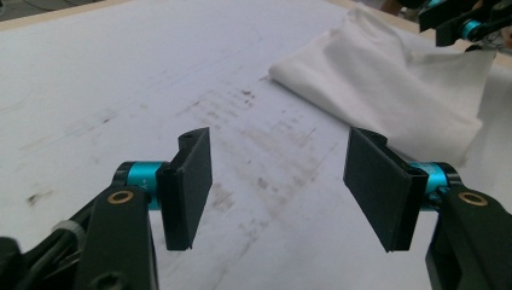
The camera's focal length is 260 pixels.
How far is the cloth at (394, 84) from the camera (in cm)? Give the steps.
Actual size ≈ 18.0 cm
Edge pixels: (298, 52), (478, 113)
Apparent size = √((478 - 298)² + (113 - 52)²) = 190 px
Distance from the camera = focal length × actual size / apparent size = 260 × 18.0 / 190 = 24.6 cm
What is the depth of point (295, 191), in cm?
18.6
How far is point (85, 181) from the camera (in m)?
0.174
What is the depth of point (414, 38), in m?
0.403
